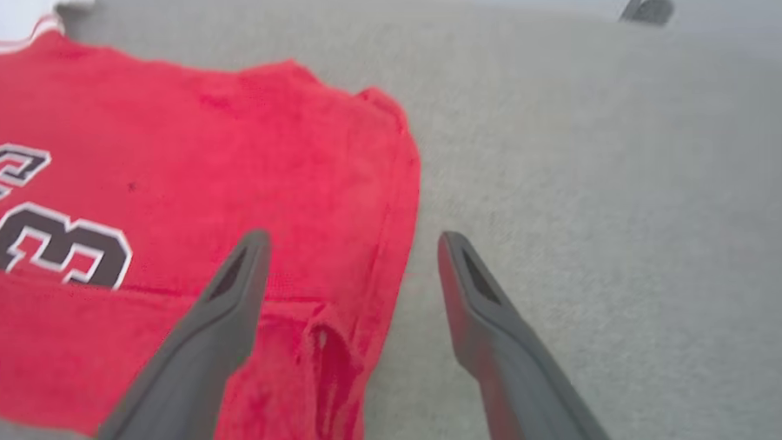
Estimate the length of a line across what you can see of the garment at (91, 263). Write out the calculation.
Actual size ≈ 22.0 cm
Endpoints: (43, 425), (152, 62)
Apparent size = √((152 - 43)² + (425 - 62)²) = 379 px
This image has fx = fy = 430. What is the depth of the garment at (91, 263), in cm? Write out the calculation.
Distance from the camera = focal length · actual size / apparent size = 430 · 22.0 / 379 = 25.0 cm
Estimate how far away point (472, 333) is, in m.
0.085
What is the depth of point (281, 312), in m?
0.198
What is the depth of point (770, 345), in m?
0.211
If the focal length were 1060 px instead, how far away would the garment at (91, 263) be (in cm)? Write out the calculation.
Distance from the camera = focal length · actual size / apparent size = 1060 · 22.0 / 379 = 61.5 cm
